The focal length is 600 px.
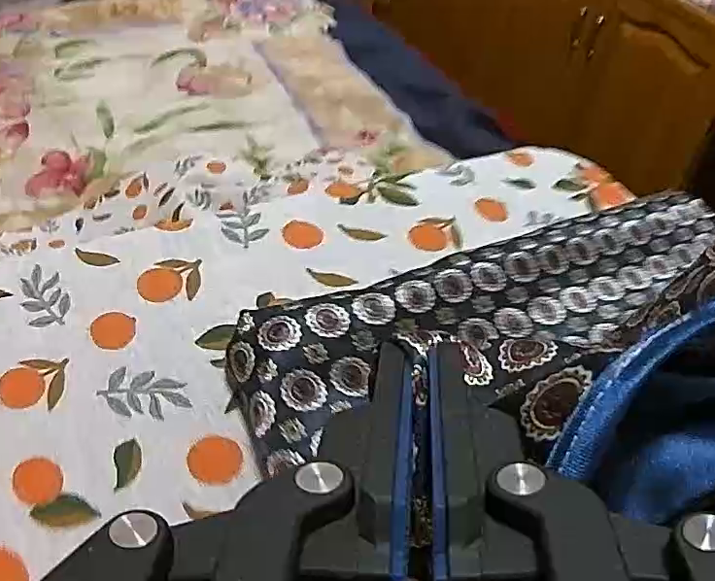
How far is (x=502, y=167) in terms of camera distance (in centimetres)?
36.4

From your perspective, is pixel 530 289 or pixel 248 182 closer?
pixel 530 289

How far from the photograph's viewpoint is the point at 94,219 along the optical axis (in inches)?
23.61

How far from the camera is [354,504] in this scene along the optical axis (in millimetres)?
82

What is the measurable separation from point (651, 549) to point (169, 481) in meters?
0.17

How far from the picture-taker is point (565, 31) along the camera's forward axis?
1243 millimetres

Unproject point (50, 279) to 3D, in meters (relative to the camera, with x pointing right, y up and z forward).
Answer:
(-0.141, 0.001, 0.249)

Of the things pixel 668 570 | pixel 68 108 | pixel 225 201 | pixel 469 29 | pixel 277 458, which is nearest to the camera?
pixel 668 570

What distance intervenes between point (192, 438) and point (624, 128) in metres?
1.25

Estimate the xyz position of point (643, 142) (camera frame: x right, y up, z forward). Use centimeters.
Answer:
(62.3, 31.4, 116.9)

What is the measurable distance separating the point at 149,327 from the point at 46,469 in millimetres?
77

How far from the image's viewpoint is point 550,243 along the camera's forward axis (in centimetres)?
27.8

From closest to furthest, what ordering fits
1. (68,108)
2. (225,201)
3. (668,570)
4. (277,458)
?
1. (668,570)
2. (277,458)
3. (225,201)
4. (68,108)

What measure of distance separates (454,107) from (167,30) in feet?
1.83

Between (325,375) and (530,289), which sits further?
(530,289)

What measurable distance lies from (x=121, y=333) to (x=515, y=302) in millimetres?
167

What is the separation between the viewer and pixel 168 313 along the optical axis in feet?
0.82

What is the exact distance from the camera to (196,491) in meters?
0.20

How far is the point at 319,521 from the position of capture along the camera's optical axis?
0.08m

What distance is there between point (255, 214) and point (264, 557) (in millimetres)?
245

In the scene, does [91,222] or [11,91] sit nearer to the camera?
[91,222]

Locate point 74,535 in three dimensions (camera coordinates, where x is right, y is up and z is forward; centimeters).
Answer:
(-9.8, -8.6, 17.7)

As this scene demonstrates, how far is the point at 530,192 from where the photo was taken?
349mm
